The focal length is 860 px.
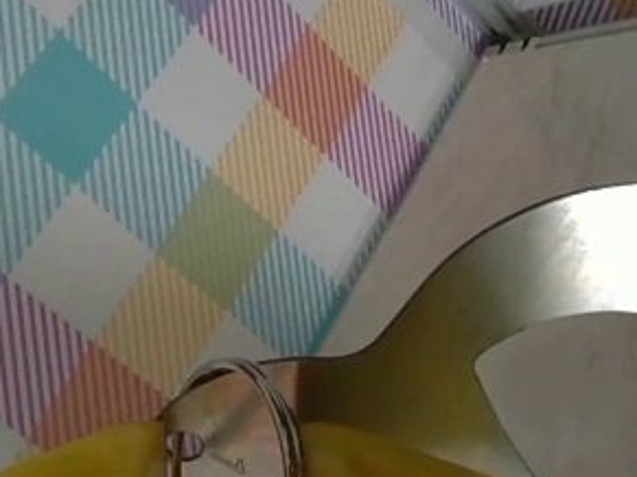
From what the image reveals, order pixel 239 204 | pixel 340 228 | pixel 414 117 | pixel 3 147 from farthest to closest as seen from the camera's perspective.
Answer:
pixel 414 117
pixel 340 228
pixel 239 204
pixel 3 147

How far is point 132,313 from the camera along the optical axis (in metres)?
0.697

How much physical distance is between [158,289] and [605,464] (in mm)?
358

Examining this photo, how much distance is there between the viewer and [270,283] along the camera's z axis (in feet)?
2.548

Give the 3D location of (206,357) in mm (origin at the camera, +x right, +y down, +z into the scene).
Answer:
(-96, 100, 740)

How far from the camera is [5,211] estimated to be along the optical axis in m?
0.629

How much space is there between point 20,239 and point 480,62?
531 mm

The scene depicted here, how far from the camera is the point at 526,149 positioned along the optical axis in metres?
0.754

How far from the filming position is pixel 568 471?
540 mm

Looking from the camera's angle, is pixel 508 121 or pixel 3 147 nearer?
pixel 3 147

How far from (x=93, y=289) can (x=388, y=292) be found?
25.1 cm

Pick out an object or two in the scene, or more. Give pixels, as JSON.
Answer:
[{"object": "small split ring", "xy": [237, 467]}]

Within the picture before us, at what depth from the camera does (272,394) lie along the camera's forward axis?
0.286 ft

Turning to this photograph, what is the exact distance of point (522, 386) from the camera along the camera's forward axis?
60.0cm

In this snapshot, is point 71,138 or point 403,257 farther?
point 403,257

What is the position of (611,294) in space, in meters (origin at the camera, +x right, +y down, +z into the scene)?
(0.028, 0.005, 0.088)

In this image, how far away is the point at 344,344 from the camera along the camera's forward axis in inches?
29.82

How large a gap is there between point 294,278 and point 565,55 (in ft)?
1.049
